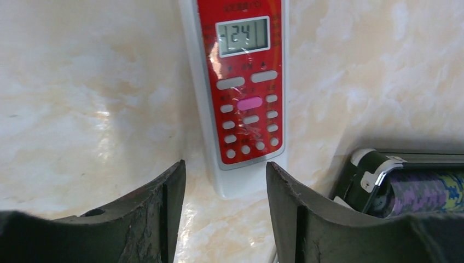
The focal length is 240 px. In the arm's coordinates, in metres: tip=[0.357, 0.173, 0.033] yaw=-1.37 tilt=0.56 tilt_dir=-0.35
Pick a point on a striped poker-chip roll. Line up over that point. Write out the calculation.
Striped poker-chip roll: pixel (422, 192)
Going straight down, the gripper lands at: (225, 165)
Offset right in the image ≈ 0.157 m
Offset up in the image ≈ -0.040 m
Image right, in the arm's axes = (cos(yaw), sin(yaw)) = (cos(-1.37), sin(-1.37)) = (0.199, -0.980)
Image up, in the arm's axes = (-sin(yaw), cos(yaw)) = (0.980, 0.199)
Move = offset right · image right + offset up · image up = 0.157 · (0.199, -0.980) + (-0.040) · (0.980, 0.199) = (-0.008, -0.162) m
Goal = tip + move = (0.357, 0.173) + (-0.008, -0.162) = (0.349, 0.011) m
Length of the move = √((-0.008)² + (-0.162)²) = 0.162 m
Lined up before the move (within 0.02 m)? 0.162 ≥ 0.02, so no
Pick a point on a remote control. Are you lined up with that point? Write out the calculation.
Remote control: pixel (240, 93)
Going straight down, the gripper lands at: (225, 165)
Offset right in the image ≈ 0.006 m
Offset up in the image ≈ 0.047 m
Image right, in the arm's axes = (cos(yaw), sin(yaw)) = (cos(-1.37), sin(-1.37)) = (0.199, -0.980)
Image up, in the arm's axes = (-sin(yaw), cos(yaw)) = (0.980, 0.199)
Move = offset right · image right + offset up · image up = 0.006 · (0.199, -0.980) + 0.047 · (0.980, 0.199) = (0.047, 0.003) m
Goal = tip + move = (0.357, 0.173) + (0.047, 0.003) = (0.404, 0.176) m
Length of the move = √(0.047² + 0.003²) = 0.047 m
Lined up (within 0.02 m)? 0.047 ≥ 0.02, so no
